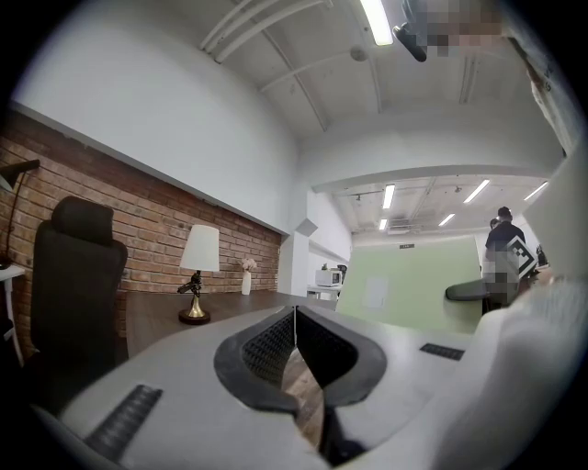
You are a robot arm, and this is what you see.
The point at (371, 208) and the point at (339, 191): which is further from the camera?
The point at (371, 208).
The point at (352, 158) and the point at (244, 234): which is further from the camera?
The point at (352, 158).
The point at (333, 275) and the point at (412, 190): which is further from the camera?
The point at (412, 190).
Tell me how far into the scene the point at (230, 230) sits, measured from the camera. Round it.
1.1 m.
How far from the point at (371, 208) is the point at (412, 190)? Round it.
1.4 m.
